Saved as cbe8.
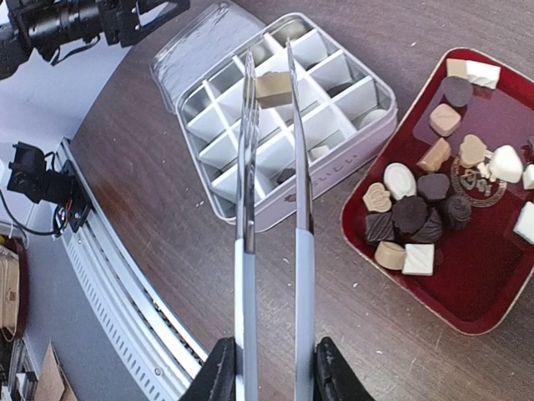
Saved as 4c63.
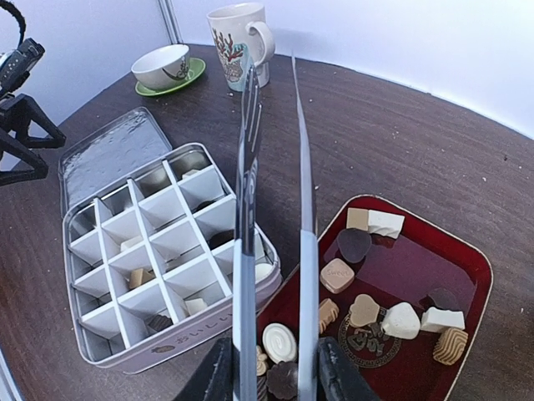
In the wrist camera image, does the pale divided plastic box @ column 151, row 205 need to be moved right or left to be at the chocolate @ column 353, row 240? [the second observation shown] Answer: right
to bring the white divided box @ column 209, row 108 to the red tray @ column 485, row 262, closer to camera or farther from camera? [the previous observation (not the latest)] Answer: closer
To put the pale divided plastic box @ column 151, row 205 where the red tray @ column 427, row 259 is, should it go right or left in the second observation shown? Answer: right
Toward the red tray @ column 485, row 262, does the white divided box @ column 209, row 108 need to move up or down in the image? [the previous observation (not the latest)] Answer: down
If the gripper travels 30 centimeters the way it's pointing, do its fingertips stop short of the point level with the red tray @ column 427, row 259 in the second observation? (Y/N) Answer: N.
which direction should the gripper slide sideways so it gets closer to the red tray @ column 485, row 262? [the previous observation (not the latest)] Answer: right
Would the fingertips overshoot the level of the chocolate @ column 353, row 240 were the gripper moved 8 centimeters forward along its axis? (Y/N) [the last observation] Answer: N.
